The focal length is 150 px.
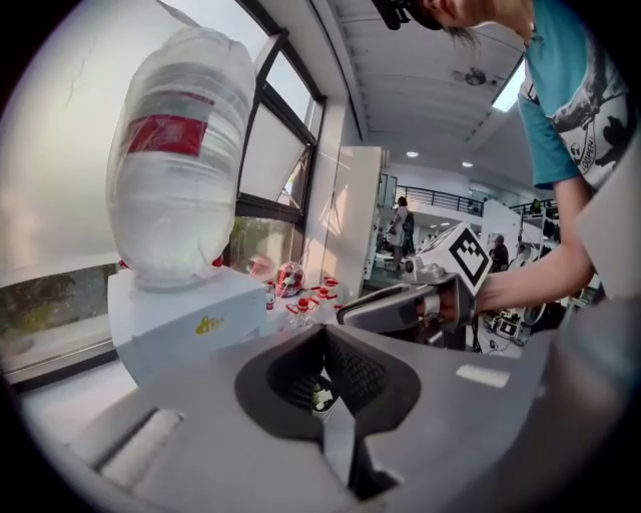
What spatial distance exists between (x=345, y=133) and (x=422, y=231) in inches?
227.39

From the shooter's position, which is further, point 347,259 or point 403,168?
point 403,168

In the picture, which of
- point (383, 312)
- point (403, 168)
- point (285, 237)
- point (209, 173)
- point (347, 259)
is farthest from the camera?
point (403, 168)

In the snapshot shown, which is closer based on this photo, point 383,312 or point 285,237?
point 383,312

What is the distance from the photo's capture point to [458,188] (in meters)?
4.663

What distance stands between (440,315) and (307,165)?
1.655m

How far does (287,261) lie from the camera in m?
1.632

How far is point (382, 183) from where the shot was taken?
5.830ft

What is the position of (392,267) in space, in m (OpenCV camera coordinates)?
(1.571, 0.276, 3.243)

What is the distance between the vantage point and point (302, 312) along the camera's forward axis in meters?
0.895

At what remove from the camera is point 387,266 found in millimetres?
3315

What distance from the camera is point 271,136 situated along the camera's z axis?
96.8cm

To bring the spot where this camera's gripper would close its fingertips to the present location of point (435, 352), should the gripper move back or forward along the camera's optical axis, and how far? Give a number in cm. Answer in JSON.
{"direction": "back", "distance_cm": 6.0}

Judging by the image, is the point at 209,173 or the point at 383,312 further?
the point at 209,173

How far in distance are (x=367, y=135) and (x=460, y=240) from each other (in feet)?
9.983

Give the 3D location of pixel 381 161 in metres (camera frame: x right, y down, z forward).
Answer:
(0.553, -0.883, 1.251)

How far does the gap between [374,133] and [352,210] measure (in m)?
2.105

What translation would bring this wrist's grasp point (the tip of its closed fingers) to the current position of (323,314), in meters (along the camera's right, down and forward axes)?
(-0.006, 0.349, 0.875)

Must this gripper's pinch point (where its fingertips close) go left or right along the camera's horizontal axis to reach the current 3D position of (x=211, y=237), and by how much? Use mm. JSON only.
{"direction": "left", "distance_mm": 193}

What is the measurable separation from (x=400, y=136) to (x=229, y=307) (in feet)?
10.834

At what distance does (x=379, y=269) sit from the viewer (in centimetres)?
312.4

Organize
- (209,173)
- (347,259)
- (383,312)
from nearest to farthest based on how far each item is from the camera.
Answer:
1. (383,312)
2. (209,173)
3. (347,259)

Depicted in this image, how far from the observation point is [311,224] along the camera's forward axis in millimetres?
1525

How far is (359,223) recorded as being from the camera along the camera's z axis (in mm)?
1377

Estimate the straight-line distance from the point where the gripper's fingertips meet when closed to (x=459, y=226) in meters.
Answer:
0.179

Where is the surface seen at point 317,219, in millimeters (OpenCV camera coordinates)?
(-47, -353, 1502)

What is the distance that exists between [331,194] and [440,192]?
652.9 cm
